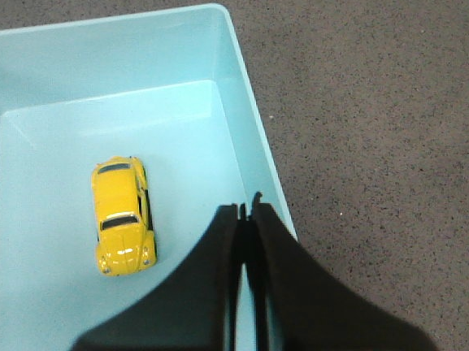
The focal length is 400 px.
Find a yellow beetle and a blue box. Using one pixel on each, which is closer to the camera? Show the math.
Yellow beetle: at (126, 247), depth ~ 32.7 cm
Blue box: at (149, 86), depth ~ 43.1 cm
Comparison: 32.7 < 43.1
Answer: yellow beetle
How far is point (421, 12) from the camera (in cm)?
51.6
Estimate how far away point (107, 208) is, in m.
0.329
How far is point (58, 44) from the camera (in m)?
0.346
